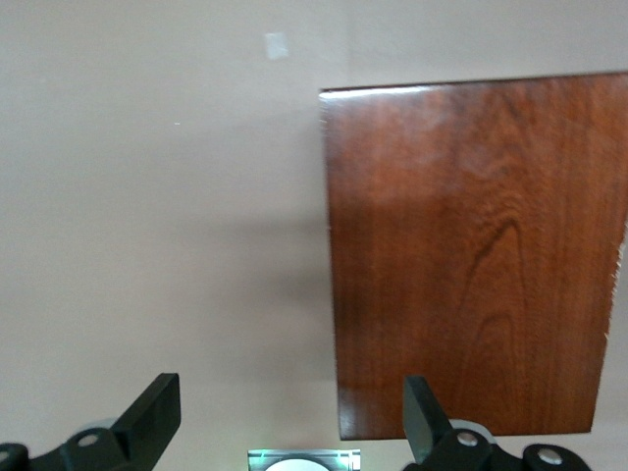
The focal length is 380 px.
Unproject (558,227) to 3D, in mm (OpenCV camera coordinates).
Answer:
(208, -11, 325)

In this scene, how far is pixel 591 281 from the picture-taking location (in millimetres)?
338

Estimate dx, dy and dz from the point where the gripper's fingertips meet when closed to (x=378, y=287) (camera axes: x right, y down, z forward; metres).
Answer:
(0.066, -0.019, 0.181)

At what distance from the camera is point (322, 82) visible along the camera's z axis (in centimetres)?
49.4

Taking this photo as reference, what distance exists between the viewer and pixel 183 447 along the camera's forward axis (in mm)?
663

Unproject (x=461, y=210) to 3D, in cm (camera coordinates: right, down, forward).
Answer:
(12.3, -2.5, 32.4)

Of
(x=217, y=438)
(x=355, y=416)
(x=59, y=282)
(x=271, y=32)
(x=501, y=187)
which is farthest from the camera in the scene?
(x=217, y=438)

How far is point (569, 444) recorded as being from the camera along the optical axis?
2.092 feet

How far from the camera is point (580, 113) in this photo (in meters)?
0.299

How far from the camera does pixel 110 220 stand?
55.3cm

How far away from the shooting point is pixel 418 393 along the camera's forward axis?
13.1cm

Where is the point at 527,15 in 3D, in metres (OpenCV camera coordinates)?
(0.259, -0.277, 0.464)

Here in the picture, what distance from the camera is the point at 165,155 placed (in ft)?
1.722

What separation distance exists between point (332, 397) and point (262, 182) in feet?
1.205

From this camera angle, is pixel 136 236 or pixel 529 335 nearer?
pixel 529 335

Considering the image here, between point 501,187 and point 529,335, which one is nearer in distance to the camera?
point 501,187

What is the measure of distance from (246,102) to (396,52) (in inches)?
8.02

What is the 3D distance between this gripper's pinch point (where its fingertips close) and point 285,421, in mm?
537

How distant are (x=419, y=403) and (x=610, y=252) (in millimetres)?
306

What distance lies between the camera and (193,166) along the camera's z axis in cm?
52.8

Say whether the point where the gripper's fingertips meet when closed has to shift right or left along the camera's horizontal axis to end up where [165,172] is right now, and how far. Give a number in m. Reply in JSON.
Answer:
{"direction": "left", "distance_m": 0.202}

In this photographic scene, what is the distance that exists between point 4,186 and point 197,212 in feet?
0.926

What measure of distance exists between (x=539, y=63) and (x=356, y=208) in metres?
0.352

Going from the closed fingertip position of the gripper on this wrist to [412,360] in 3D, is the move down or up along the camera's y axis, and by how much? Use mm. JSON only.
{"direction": "down", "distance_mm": 54}

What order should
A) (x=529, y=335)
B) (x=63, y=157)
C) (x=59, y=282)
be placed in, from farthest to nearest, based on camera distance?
(x=59, y=282)
(x=63, y=157)
(x=529, y=335)

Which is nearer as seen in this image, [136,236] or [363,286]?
[363,286]

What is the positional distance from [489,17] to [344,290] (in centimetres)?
39.1
